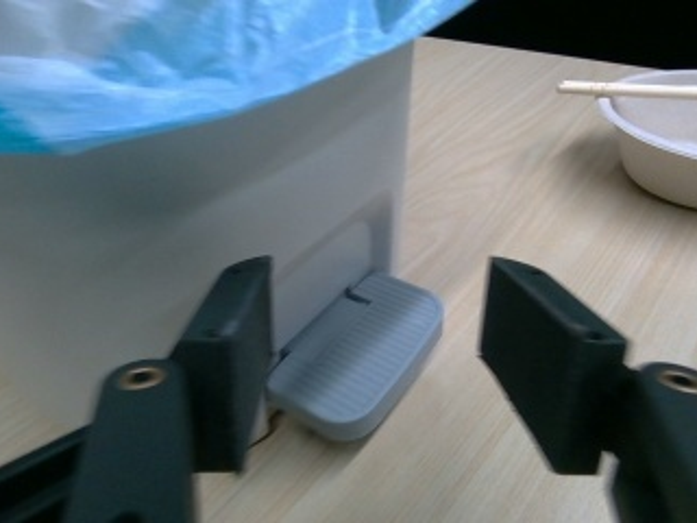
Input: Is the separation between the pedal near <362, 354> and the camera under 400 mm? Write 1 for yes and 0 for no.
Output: 1
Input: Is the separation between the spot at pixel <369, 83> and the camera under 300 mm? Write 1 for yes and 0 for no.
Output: 1
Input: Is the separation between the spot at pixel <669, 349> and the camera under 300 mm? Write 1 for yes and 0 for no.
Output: 1
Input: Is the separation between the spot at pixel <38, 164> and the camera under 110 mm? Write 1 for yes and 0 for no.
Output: 1
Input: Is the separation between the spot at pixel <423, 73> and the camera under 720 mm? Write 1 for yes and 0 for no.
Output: 1
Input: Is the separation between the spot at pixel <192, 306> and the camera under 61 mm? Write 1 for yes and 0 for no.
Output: 0
